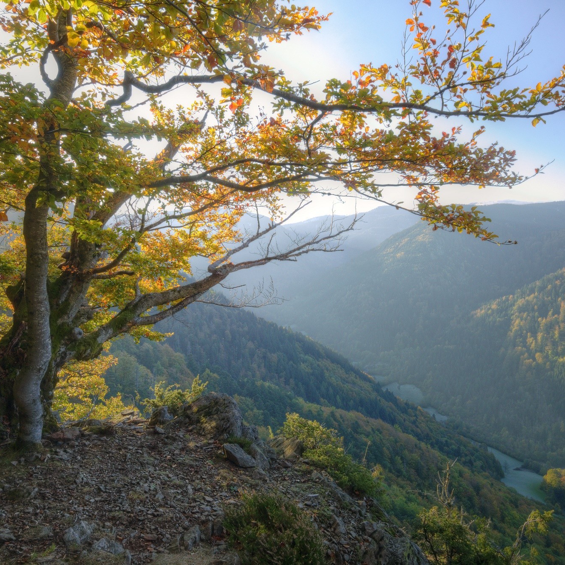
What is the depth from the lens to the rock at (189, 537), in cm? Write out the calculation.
Edges: (182, 545), (200, 529)
Real size parallel to the image plane ≈ 32.5 cm
Size in the image = √((200 − 182)² + (545 − 529)²) = 24 px
Focal length ≈ 340 px
Depth = focal length × real size ÷ size in the image = 340 × 32.5 ÷ 24 = 460.4 cm
